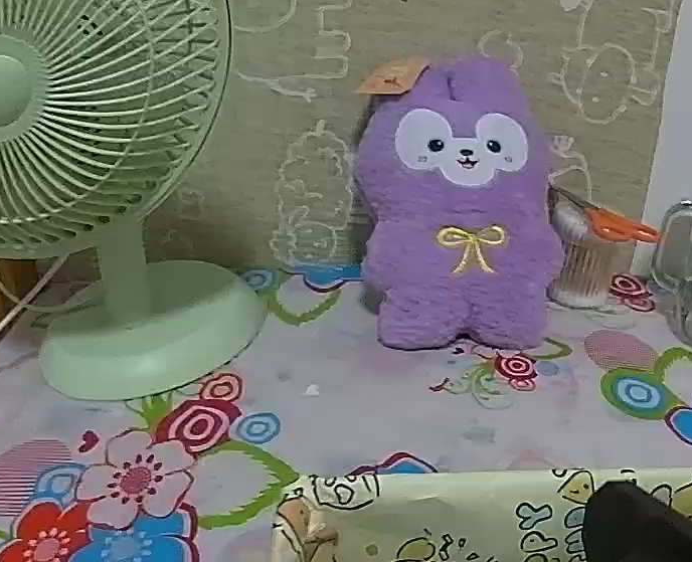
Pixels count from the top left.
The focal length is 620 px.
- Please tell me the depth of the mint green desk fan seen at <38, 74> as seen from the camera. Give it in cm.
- Estimated at 25.3 centimeters.
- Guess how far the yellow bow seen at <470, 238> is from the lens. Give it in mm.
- Roughly 396 millimeters.
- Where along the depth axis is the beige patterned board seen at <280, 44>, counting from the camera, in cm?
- Somewhere near 47.0 centimeters.
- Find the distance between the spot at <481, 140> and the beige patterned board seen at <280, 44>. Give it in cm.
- Around 18.0 centimeters, point to point.
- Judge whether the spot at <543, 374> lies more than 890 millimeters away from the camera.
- No
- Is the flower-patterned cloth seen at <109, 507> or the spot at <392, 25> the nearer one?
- That's the flower-patterned cloth seen at <109, 507>.
